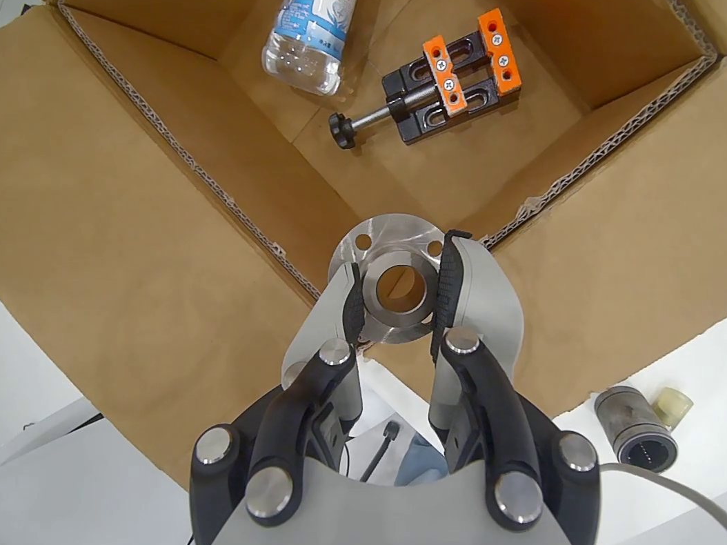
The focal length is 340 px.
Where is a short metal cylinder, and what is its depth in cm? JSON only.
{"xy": [636, 430], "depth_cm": 28.6}
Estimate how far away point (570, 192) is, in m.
0.157
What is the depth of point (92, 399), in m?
0.171
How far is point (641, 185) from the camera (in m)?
0.150
